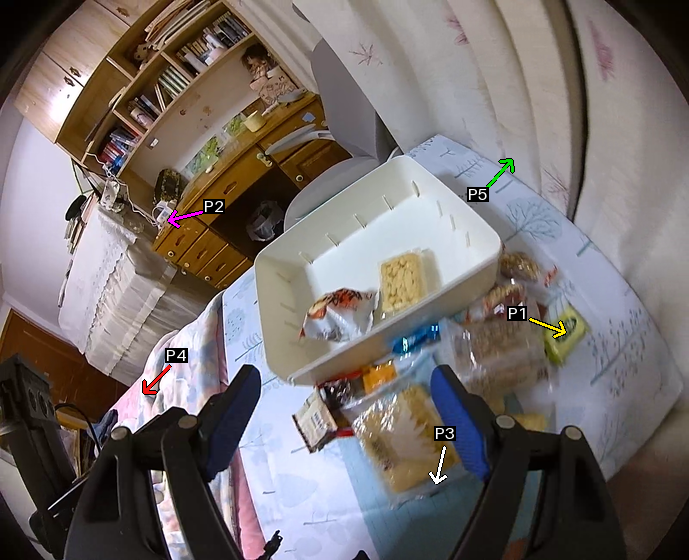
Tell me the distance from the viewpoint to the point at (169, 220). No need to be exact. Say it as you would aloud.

One hundred twenty-one centimetres

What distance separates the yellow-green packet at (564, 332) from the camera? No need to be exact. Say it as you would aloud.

Twenty-two centimetres

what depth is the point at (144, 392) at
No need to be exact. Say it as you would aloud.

Eighty-five centimetres

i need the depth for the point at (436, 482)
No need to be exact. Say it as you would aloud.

Twenty-three centimetres

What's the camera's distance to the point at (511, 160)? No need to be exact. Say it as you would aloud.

Thirty centimetres

